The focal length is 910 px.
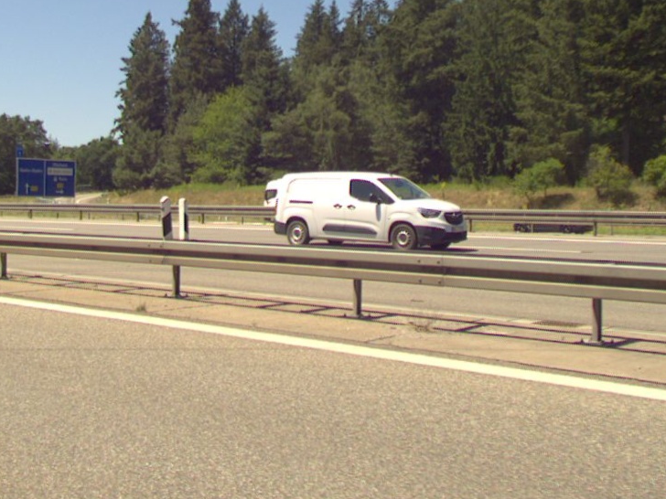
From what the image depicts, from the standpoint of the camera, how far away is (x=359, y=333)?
33.4 feet

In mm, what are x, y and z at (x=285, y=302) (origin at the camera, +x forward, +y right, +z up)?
(13376, -716, -742)

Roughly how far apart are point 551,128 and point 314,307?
71642 mm

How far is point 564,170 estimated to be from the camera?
8155cm

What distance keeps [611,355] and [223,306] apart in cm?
556

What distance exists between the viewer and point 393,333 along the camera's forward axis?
1017cm

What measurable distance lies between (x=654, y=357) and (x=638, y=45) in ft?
255

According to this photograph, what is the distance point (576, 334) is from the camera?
10.6 meters

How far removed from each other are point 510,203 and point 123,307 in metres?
64.6

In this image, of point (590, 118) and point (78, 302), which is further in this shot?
point (590, 118)

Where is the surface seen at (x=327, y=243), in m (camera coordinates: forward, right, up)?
(22.13, -0.19, 0.15)

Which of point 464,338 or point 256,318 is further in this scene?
point 256,318

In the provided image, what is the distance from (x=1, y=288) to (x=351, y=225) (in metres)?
9.89

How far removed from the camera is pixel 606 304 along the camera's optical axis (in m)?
8.48

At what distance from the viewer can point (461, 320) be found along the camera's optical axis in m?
11.5

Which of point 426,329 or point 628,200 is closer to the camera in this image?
point 426,329

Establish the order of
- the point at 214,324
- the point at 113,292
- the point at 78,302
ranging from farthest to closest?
the point at 113,292 → the point at 78,302 → the point at 214,324

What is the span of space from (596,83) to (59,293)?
240 feet

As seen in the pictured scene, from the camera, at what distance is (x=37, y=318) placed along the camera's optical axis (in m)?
10.7

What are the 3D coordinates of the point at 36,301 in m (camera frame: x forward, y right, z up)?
(12.66, -4.24, -0.73)

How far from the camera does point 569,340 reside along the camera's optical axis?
9.96 m

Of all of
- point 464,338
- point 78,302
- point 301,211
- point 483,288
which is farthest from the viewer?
point 301,211

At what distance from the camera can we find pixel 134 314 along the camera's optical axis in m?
11.4
